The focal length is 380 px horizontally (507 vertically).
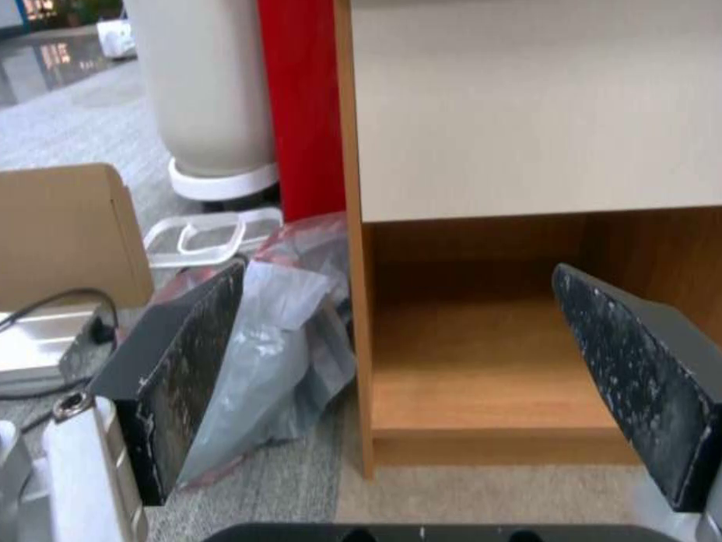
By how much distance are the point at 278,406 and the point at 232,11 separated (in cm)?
67.1

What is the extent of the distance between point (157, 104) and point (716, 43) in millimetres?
993

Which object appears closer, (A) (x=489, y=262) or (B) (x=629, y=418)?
(B) (x=629, y=418)

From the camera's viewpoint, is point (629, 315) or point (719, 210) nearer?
point (629, 315)

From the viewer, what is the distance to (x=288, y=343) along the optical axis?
0.453 metres

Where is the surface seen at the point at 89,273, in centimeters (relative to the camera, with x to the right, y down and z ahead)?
(-54.3, 0.4, 75.4)

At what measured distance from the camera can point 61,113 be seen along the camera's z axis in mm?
2002

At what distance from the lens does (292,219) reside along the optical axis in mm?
851

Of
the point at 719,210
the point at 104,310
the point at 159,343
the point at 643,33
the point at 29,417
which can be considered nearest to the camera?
the point at 159,343

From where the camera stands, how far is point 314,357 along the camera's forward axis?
52.6 centimetres

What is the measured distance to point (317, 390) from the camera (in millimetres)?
529

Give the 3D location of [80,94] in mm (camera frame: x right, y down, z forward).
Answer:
(-1730, -816, 2315)

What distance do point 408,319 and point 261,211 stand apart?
1.781ft

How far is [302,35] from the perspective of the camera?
2.295ft

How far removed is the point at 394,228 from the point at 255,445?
13.88 inches

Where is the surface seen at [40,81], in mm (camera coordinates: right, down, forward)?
(-2319, -1029, 2719)

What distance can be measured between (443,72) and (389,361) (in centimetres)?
31.5

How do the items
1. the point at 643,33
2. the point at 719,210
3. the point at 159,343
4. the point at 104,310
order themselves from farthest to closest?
1. the point at 104,310
2. the point at 719,210
3. the point at 643,33
4. the point at 159,343

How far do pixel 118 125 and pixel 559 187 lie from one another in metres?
1.980

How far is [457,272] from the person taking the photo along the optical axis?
0.666 m

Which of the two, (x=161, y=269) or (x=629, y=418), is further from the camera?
(x=161, y=269)

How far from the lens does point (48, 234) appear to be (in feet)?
2.409

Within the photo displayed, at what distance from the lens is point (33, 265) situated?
0.755m
